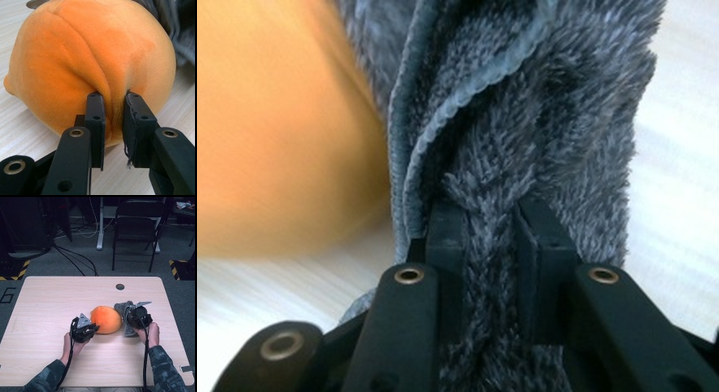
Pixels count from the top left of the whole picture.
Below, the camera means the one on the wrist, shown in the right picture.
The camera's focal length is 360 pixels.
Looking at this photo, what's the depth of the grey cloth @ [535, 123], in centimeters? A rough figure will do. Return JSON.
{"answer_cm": 9}
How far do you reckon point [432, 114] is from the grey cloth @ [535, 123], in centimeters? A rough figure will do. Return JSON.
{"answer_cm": 3}
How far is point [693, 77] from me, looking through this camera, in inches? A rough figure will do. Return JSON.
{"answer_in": 8}
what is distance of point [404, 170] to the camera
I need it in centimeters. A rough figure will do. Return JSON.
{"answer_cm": 9}
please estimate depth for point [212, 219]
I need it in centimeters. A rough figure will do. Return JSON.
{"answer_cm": 10}
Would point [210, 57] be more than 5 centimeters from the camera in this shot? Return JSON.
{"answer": true}
